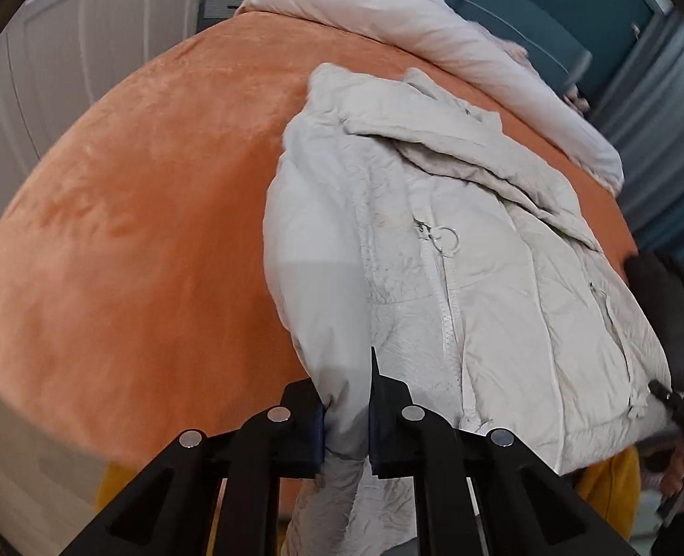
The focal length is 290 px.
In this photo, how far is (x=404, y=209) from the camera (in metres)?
0.262

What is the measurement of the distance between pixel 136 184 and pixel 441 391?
330 mm

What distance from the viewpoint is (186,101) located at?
30.5cm

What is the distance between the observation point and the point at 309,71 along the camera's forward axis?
1.416ft

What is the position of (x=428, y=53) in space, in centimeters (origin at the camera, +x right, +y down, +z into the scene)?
(26.6, -71.5, 67.3)

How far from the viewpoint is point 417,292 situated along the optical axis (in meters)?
0.212

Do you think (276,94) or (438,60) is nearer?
(276,94)

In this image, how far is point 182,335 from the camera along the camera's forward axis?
183 mm

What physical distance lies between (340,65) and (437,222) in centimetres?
46.1

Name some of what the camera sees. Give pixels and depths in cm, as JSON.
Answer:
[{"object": "pale jacket", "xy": [441, 263], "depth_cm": 23.6}]

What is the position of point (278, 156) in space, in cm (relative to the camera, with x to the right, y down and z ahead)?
(-7.2, -13.6, 29.8)

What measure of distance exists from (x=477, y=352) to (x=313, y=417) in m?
0.164

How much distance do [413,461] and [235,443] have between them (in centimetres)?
4.6

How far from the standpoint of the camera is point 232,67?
0.378 m

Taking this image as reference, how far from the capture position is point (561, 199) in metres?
0.359

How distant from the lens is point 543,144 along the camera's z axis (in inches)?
27.59

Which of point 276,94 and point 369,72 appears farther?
point 369,72

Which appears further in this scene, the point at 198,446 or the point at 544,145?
the point at 544,145
